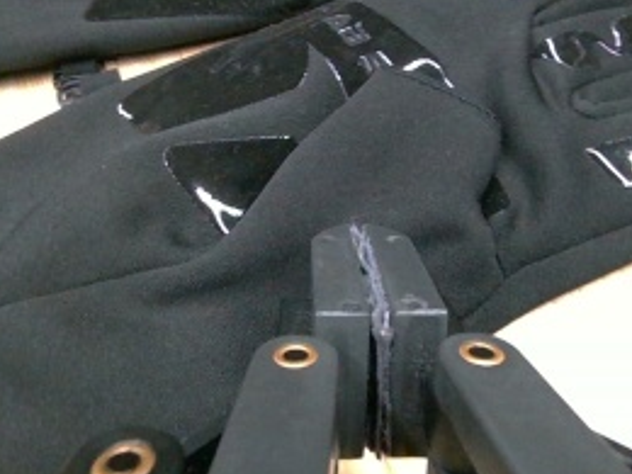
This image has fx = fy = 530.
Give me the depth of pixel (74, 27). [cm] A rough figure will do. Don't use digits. Seventeen centimetres
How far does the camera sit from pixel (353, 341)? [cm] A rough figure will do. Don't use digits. Seven centimetres
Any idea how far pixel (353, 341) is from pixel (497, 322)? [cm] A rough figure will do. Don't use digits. Seven centimetres
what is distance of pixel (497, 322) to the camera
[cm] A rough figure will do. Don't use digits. Thirteen centimetres
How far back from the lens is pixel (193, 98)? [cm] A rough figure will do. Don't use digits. Sixteen centimetres
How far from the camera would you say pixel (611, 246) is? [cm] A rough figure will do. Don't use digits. Fourteen centimetres
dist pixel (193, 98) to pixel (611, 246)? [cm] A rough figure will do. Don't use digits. Twelve centimetres
